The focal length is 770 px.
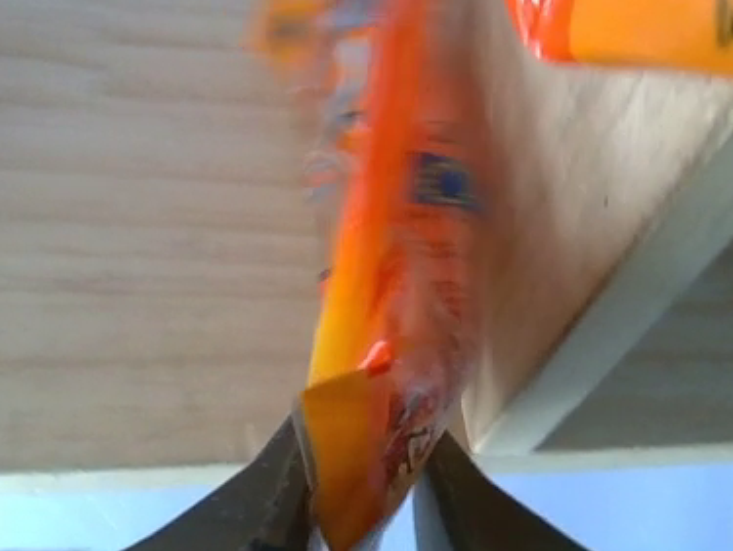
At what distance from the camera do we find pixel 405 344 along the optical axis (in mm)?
118

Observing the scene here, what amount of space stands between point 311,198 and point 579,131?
0.307ft

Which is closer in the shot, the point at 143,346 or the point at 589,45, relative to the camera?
the point at 589,45

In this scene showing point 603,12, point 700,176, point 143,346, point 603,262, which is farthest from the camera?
point 143,346

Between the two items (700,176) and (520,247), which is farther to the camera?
(520,247)

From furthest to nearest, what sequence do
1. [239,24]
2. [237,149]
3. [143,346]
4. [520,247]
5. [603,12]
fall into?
[239,24] → [237,149] → [143,346] → [520,247] → [603,12]

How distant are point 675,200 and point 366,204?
0.164 feet

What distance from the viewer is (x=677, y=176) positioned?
0.100m

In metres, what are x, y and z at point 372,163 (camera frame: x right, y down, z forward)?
(0.001, -0.019, 0.135)

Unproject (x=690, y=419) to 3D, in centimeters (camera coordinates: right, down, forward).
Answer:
(8.0, 3.5, 18.4)

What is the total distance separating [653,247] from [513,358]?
46 mm

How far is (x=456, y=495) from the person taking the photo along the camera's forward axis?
9.8 cm

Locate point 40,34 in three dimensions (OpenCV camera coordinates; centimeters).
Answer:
(-9.2, -6.8, 22.1)

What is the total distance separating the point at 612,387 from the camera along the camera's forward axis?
0.185m

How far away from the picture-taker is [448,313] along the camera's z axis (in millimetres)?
125

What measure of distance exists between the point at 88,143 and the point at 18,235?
0.109ft

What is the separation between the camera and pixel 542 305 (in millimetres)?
136

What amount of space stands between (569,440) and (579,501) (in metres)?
0.271

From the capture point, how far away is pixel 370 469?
109 millimetres

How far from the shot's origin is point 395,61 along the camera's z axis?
0.490ft

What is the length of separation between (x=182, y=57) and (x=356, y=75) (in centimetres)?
9.2

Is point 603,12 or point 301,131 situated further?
point 301,131

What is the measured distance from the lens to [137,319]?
0.174m
